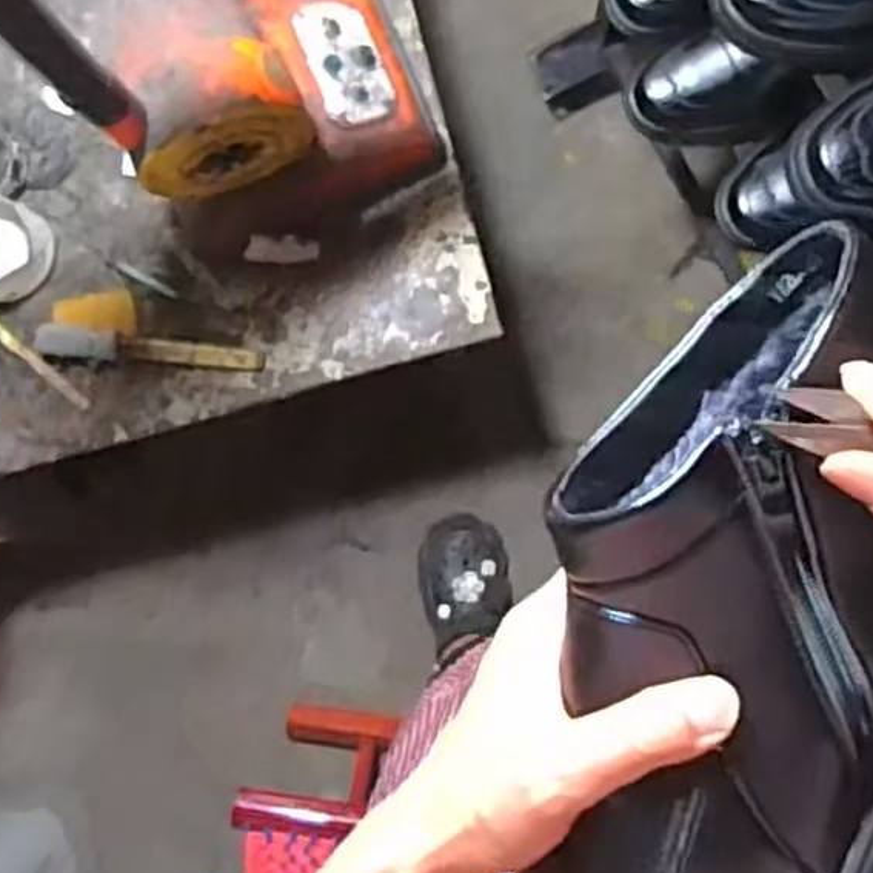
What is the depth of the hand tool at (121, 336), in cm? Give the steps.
Edges: (32, 341), (264, 356)
Physical span parallel to the image plane ≈ 20.4 cm
Span in the image = sqrt((264 - 32)^2 + (356 - 341)^2) = 232 px
Focal length ≈ 990 px
Depth = focal length * physical span / span in the image = 990 * 20.4 / 232 = 87.1 cm
